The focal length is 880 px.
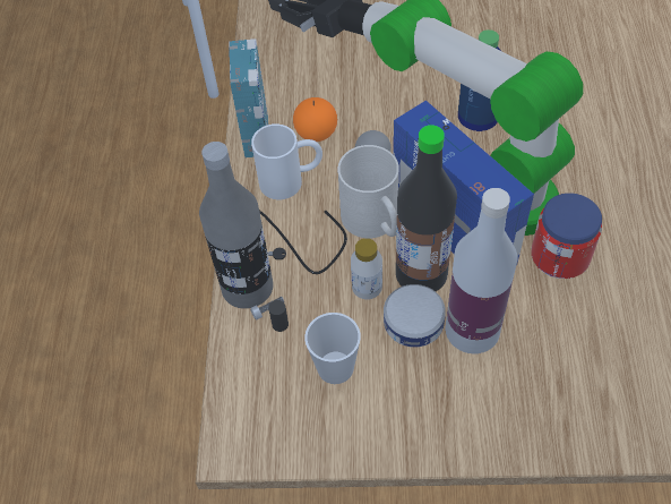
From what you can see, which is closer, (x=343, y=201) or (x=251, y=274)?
(x=251, y=274)

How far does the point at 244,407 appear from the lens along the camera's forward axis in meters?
1.179

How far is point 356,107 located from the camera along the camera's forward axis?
1470 mm

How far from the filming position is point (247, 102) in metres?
1.315

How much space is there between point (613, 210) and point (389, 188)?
35.6 cm

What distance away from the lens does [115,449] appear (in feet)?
5.971

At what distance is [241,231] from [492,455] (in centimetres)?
42.9

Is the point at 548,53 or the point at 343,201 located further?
the point at 343,201

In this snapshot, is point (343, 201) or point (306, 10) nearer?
point (343, 201)

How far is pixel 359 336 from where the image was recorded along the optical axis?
113.0cm

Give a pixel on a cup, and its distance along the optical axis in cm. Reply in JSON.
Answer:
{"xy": [333, 343], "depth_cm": 120.0}

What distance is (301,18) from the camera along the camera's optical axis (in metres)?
1.405

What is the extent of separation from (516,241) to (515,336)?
0.431ft

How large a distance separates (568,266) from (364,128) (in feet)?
1.352

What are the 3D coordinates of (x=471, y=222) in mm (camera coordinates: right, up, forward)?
(184, 40, 1200)

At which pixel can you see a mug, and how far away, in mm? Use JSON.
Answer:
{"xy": [282, 169], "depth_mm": 1310}

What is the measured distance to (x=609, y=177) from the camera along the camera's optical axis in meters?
1.366

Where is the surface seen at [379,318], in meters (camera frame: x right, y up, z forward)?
(0.062, -0.094, 1.245)

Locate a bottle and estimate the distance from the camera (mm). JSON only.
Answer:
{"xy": [367, 270], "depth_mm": 1202}

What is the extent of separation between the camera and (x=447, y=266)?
1239 mm
